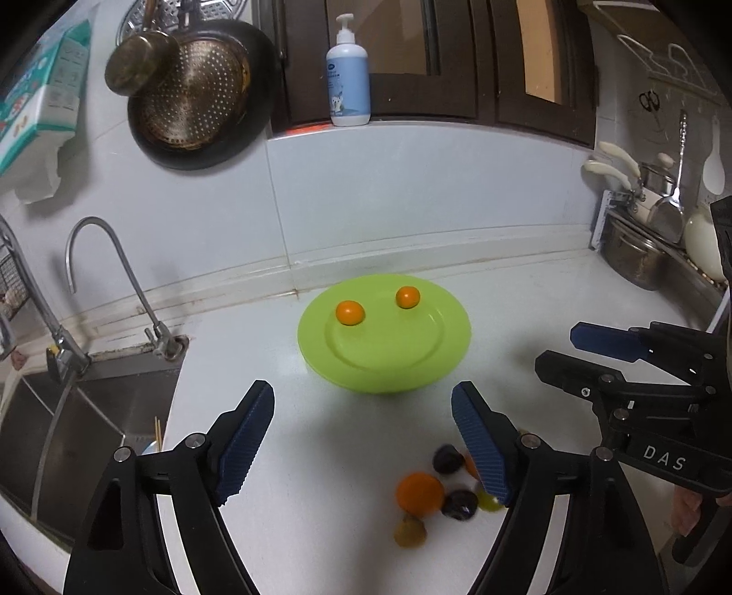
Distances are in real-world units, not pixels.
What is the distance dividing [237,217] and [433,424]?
37.5 centimetres

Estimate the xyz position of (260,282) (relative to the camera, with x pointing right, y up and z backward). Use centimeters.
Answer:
(-16.3, 4.6, -42.8)

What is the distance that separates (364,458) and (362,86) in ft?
1.478

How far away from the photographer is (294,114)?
1.139 ft

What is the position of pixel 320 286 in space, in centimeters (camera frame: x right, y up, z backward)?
(-6.9, 3.9, -45.5)

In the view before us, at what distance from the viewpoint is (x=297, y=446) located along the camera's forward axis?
0.247 meters

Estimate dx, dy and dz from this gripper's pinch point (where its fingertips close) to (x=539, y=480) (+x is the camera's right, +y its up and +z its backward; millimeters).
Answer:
(47, -10, 77)

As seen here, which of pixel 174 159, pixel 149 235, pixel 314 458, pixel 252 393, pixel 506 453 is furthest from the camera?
pixel 149 235

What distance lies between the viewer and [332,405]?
28.4cm

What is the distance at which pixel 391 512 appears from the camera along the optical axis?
0.192m

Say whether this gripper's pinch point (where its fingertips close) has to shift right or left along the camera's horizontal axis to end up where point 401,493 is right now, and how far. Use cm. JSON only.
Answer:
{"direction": "right", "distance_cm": 3.0}

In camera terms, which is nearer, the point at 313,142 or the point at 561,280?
the point at 313,142

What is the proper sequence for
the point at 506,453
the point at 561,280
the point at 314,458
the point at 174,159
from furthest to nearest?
the point at 561,280 > the point at 174,159 > the point at 314,458 > the point at 506,453

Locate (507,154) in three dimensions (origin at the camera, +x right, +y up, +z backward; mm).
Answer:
(250, 269, -382)

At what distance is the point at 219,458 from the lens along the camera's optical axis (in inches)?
2.56

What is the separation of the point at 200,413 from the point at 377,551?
0.242 meters

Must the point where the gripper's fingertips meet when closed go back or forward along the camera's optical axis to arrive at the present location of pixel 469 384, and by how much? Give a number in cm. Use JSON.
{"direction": "back", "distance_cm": 2.6}

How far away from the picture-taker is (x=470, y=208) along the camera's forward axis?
43.7cm

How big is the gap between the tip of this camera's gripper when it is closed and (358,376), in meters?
0.168

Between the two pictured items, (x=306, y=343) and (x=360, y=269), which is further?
(x=360, y=269)

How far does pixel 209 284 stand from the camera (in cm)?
41.6

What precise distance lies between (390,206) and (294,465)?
1.220ft

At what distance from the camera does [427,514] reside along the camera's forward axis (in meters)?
0.172

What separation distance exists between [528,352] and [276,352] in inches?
12.86

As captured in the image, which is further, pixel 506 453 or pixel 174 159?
pixel 174 159

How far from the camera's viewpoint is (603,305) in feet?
1.207

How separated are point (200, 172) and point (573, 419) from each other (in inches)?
22.18
